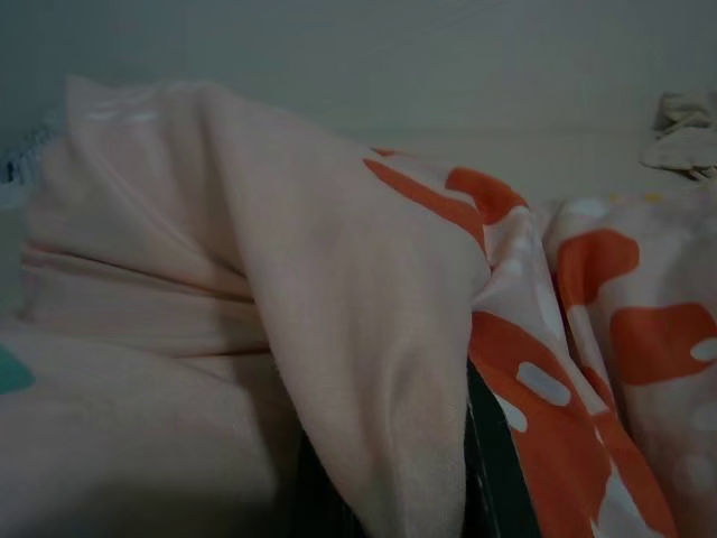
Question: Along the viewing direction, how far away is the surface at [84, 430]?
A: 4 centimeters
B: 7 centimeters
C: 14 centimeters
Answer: B

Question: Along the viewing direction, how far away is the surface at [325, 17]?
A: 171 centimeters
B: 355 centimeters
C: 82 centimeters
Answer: C

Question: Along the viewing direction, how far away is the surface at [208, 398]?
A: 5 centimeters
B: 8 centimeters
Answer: B

